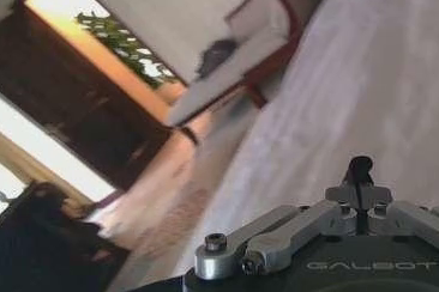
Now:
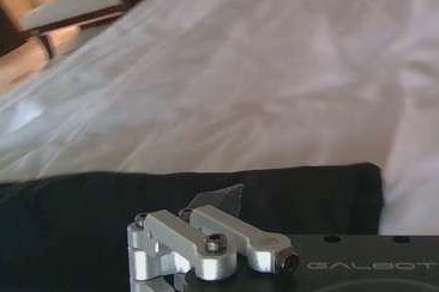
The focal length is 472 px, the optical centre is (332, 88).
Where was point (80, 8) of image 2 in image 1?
[208, 95]
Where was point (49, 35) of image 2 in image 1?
[190, 125]
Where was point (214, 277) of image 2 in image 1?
moved
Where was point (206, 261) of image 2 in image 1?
moved
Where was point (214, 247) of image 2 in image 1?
on the gripper
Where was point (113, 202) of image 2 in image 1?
out of view
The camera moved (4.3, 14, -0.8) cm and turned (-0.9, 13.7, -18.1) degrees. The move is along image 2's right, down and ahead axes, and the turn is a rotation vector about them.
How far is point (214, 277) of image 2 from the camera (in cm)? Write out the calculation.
Same point in image 1: it moved, so can't triangulate
Depth by eye ≈ 11.6 cm
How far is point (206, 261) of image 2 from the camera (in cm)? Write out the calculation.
Same point in image 1: it moved, so can't triangulate
Depth by eye ≈ 11.6 cm
